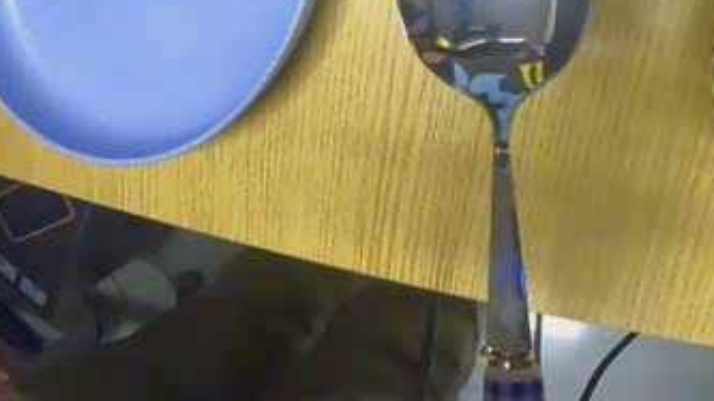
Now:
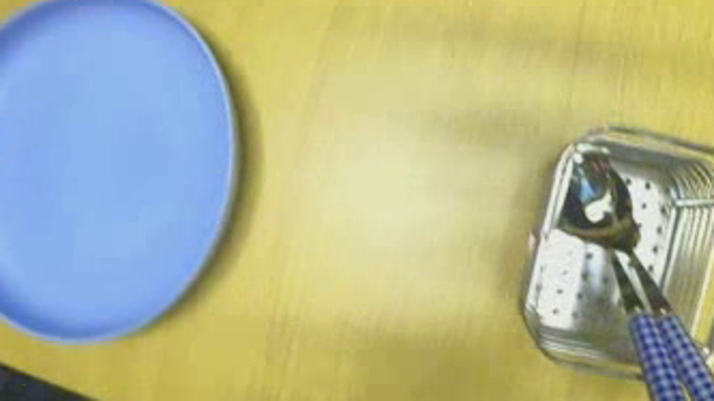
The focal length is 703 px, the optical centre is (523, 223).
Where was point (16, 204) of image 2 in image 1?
[56, 3]
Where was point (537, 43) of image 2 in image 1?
out of view
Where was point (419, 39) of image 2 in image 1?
out of view
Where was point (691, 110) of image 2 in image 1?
out of view
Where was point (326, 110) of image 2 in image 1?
out of view
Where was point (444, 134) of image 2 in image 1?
out of view
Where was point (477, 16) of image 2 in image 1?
out of view
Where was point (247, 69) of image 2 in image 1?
out of view
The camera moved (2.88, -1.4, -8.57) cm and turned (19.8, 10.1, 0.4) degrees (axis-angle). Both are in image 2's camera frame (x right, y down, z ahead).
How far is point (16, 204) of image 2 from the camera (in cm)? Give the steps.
Same point in image 1: (56, 3)
Lens distortion: too large to triangulate
Estimated depth ≈ 33.2 cm
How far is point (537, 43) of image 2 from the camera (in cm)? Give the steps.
Same point in image 1: out of view, so can't triangulate
Estimated depth ≈ 35.8 cm
